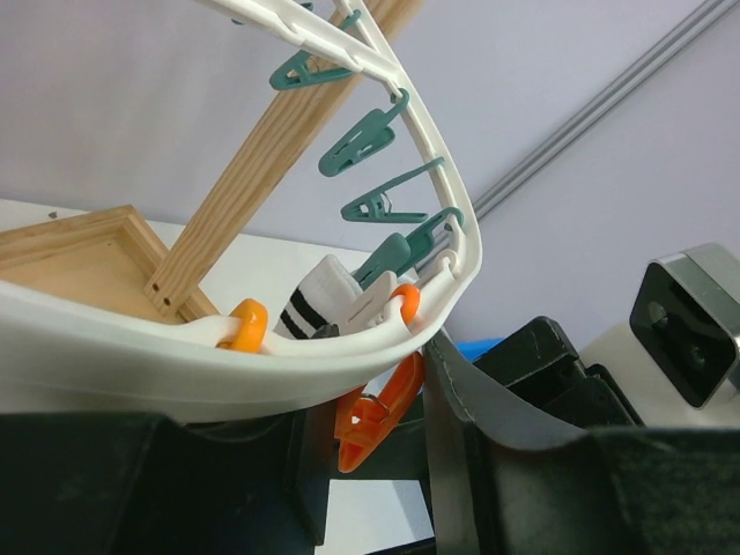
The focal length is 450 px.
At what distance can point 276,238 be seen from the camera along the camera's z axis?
2.636 ft

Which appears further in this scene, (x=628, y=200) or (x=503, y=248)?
(x=503, y=248)

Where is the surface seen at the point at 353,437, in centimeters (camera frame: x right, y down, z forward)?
(-0.8, 5.3, 14.9)

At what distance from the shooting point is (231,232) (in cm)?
47.7

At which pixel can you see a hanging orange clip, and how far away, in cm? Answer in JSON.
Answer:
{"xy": [376, 417], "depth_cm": 14.6}

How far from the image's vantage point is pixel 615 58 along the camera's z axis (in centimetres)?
75.3

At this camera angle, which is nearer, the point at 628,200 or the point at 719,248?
the point at 719,248

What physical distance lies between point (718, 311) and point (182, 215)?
670mm

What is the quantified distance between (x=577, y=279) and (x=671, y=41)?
0.425m

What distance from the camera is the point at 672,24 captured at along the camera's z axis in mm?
735

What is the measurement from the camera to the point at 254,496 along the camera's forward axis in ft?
0.191

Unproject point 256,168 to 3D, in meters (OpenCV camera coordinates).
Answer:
(-0.114, -0.105, 0.429)

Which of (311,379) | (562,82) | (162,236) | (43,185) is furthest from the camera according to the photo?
(562,82)

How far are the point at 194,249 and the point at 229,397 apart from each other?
46.0 centimetres

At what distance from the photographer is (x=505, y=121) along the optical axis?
31.10 inches

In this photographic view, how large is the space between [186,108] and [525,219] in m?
0.666

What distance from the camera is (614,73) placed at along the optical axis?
0.787 m

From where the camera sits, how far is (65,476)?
3.2 cm
